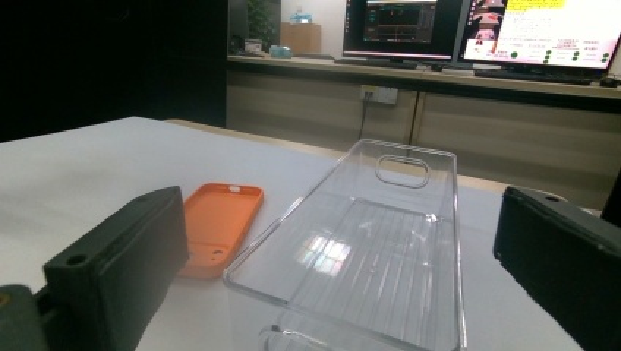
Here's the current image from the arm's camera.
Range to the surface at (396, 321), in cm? 21.2
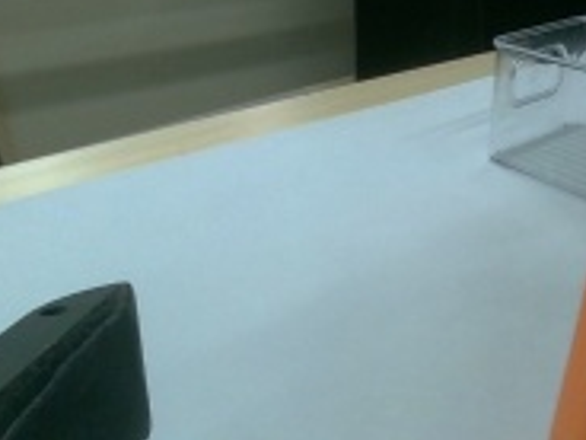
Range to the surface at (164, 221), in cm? 37.1
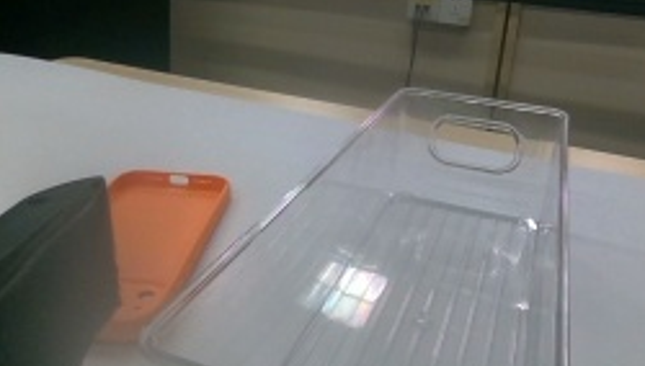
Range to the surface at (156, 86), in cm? 57.7
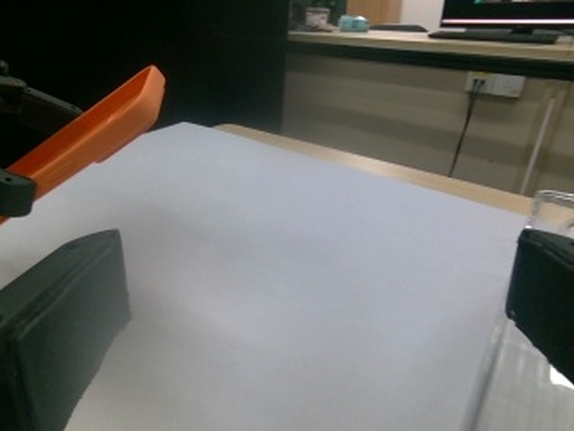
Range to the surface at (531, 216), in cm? 26.6
